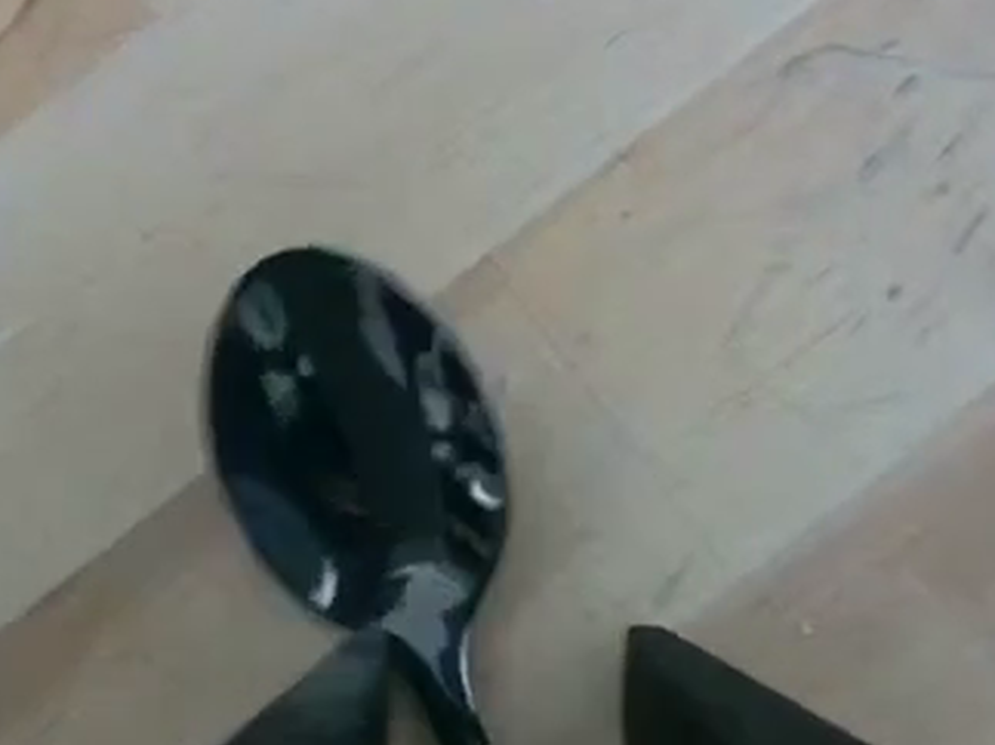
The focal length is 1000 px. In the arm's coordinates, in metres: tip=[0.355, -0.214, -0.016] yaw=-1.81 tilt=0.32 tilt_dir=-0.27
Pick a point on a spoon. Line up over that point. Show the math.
Spoon: at (358, 472)
Going straight down, the gripper lands at: (507, 670)
Error right in the image ≈ -0.016 m
Error up in the image ≈ 0.022 m
Image right, in the arm's axes = (cos(yaw), sin(yaw)) = (cos(-1.81), sin(-1.81)) = (-0.237, -0.972)
Image up, in the arm's axes = (-sin(yaw), cos(yaw)) = (0.972, -0.237)
Move = error right · image right + error up · image up = -0.016 · (-0.237, -0.972) + 0.022 · (0.972, -0.237) = (0.025, 0.010) m
New position = tip + move = (0.355, -0.214) + (0.025, 0.010) = (0.380, -0.204) m
Distance to move = √(0.025² + 0.010²) = 0.027 m
Lined up to begin with (within 0.02 m)? 0.027 ≥ 0.02, so no
